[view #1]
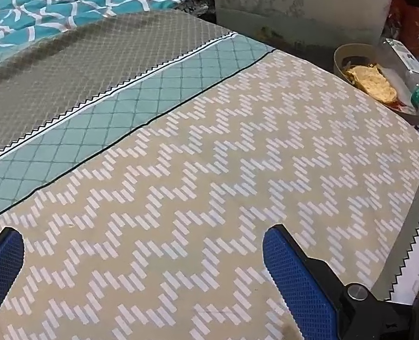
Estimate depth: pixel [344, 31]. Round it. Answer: 52 cm.
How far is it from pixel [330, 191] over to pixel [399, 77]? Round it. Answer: 31 cm.
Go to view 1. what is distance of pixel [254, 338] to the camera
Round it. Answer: 19 cm.
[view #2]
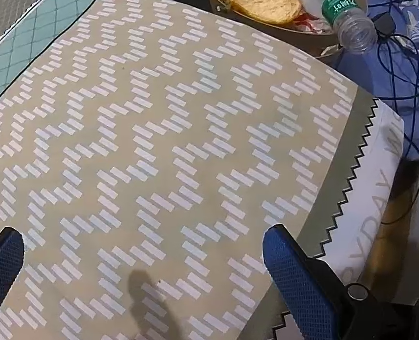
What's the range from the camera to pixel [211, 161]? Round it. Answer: 20 cm.
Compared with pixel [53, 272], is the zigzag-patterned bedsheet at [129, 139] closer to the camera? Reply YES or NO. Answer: NO.
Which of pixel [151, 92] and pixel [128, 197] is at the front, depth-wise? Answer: Pixel [128, 197].
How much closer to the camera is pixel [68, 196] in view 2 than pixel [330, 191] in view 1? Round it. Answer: 8 cm.
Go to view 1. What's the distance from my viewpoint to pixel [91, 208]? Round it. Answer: 25 cm.
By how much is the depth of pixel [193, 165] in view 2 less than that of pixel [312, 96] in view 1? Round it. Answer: 17 cm.
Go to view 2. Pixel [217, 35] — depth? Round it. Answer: 24 cm.
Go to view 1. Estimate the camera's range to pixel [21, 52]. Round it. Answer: 42 cm.
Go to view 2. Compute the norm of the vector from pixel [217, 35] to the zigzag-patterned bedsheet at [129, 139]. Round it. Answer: 12 cm.
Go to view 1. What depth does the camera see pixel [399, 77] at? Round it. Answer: 42 cm.
